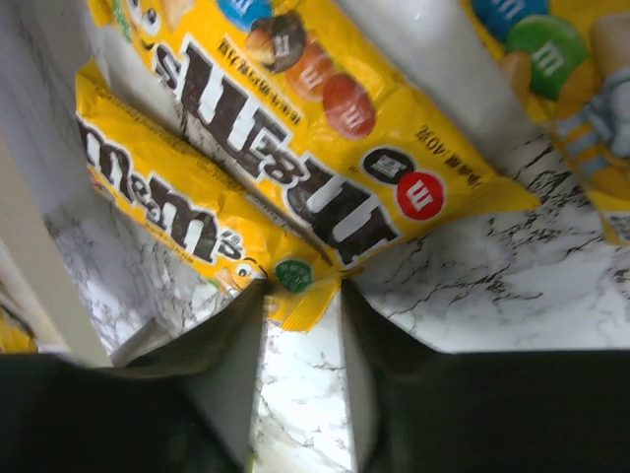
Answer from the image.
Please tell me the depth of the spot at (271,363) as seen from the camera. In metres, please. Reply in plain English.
The depth of the spot at (271,363) is 0.233m.

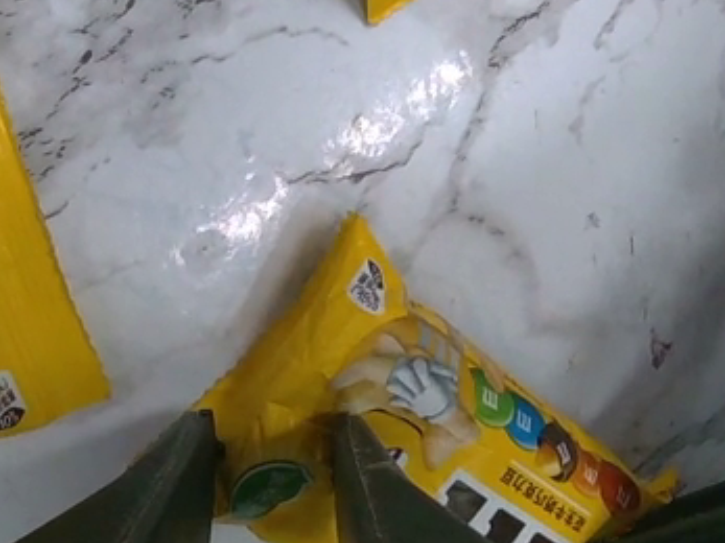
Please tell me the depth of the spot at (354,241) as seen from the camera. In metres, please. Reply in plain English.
The depth of the spot at (354,241) is 0.150m.

